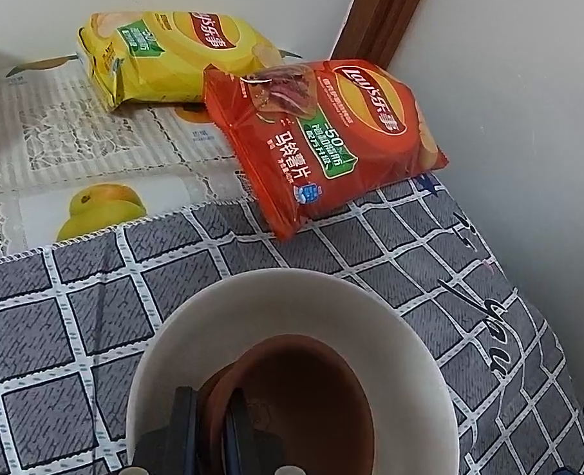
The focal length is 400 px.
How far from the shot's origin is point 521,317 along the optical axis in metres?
0.26

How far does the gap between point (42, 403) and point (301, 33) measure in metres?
0.49

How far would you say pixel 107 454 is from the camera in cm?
12.8

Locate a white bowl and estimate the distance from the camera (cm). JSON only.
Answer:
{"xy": [279, 280], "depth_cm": 14.7}

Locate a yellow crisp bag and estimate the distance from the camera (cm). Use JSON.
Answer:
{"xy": [169, 51], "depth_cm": 25.9}

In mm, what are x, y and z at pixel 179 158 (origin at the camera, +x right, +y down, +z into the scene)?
(-74, -54, 256)

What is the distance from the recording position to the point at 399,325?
15.6 cm

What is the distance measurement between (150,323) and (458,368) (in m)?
0.18

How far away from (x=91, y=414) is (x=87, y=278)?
0.220ft

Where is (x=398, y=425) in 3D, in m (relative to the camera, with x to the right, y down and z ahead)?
(0.047, 0.074, 0.147)

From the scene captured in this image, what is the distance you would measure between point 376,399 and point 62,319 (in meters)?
0.14

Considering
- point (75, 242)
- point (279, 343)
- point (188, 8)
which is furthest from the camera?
point (188, 8)

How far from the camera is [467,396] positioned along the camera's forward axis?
0.653 ft

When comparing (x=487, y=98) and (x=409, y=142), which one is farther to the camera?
(x=487, y=98)

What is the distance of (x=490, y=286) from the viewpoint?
0.908 feet

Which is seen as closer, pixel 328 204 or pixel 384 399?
pixel 384 399

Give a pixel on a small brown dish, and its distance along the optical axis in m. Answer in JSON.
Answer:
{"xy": [311, 412], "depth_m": 0.130}

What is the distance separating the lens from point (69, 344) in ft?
0.49

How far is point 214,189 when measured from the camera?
9.37 inches

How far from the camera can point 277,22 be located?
435 mm
